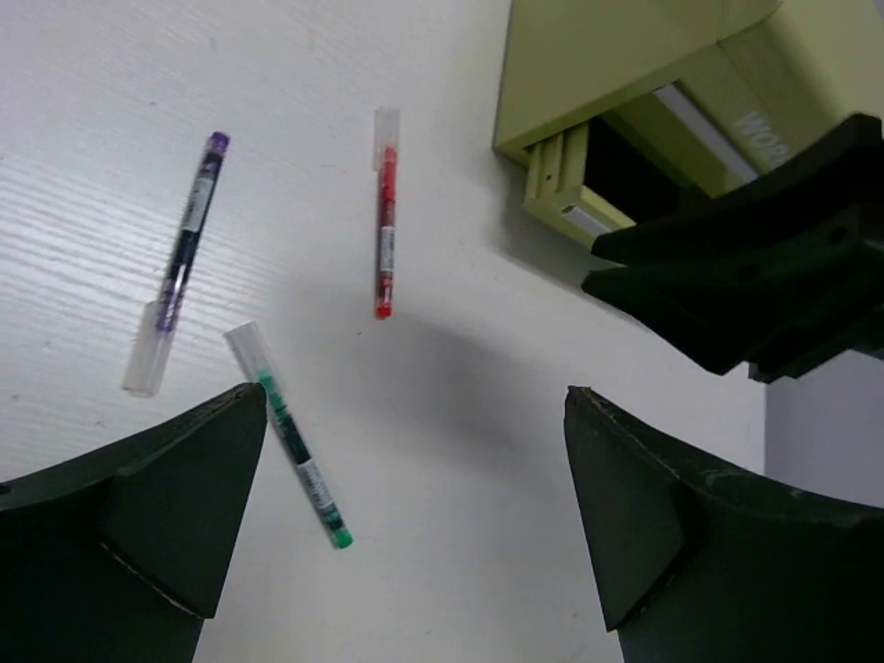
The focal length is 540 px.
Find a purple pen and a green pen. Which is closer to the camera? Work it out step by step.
Purple pen: pixel (180, 256), depth ≈ 27.1 cm
Green pen: pixel (293, 439), depth ≈ 30.0 cm
Compare the depths: 27.1 < 30.0
Closer to the camera: purple pen
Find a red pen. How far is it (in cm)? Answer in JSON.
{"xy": [386, 221], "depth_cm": 35.2}
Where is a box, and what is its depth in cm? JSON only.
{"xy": [622, 69], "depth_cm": 34.3}
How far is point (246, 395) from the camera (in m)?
0.136
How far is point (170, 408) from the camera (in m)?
0.268
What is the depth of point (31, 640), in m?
0.068
